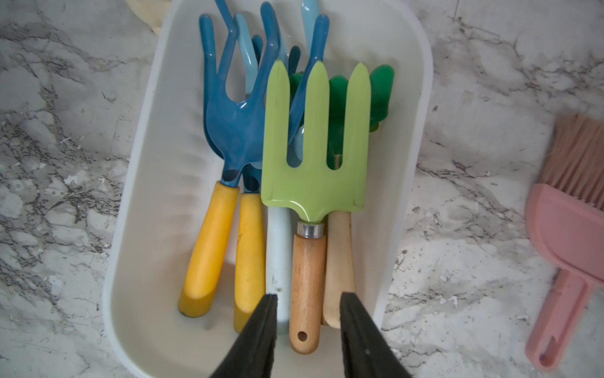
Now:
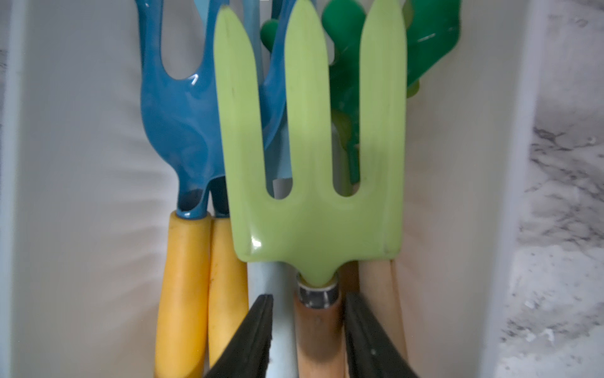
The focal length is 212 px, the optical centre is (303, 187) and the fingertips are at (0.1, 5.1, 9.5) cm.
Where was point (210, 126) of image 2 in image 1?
[249, 132]
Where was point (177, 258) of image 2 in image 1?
[216, 210]
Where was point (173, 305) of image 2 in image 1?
[207, 242]
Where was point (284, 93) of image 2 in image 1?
[303, 110]
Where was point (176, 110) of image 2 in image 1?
[229, 118]
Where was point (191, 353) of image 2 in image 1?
[212, 278]
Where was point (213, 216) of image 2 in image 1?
[242, 191]
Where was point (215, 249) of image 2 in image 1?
[244, 213]
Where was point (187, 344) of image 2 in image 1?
[210, 270]
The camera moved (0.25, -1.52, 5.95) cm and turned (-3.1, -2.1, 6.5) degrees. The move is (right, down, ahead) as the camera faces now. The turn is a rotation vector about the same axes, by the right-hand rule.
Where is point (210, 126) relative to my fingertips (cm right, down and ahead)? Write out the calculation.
In image 1: (249, 132)
Lens distortion: small
Corrected for the turn = (249, 132) rotated by (3.1, 2.1, -6.5) degrees = (250, 126)
Shift in x = 250 - 210 = 40 px
Pixels from centre = 250 - 303 = -53 px
Depth = (focal length * move right - pixels from centre * move ahead) / shift = (212 * 0.25 - (-53) * 5.95) / 40 = (53 - (-315.35)) / 40 = 368.35 / 40 = 9.2 cm
Right of the camera ~ -4.0 cm
Down from the camera ~ -2.5 cm
From the fingertips = (right, down, depth) - fingertips = (-4.0, -2.5, 9.2) - (0.1, 5.1, 9.5) = (-4.1, -7.6, -0.3) cm
Between the fingers? no
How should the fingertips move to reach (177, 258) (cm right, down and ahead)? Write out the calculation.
In image 1: (216, 210)
Lens distortion: small
Corrected for the turn = (216, 210) rotated by (3.1, 2.1, -6.5) degrees = (228, 207)
Shift in x = 228 - 177 = 51 px
Pixels from centre = 228 - 303 = -75 px
Depth = (focal length * move right - pixels from centre * move ahead) / shift = (212 * 0.25 - (-75) * 5.95) / 51 = (53 - (-446.25)) / 51 = 499.25 / 51 = 9.8 cm
Right of the camera ~ -5.8 cm
Down from the camera ~ 3.0 cm
From the fingertips = (right, down, depth) - fingertips = (-5.8, 3.0, 9.8) - (0.1, 5.1, 9.5) = (-5.9, -2.1, 0.3) cm
Between the fingers? no
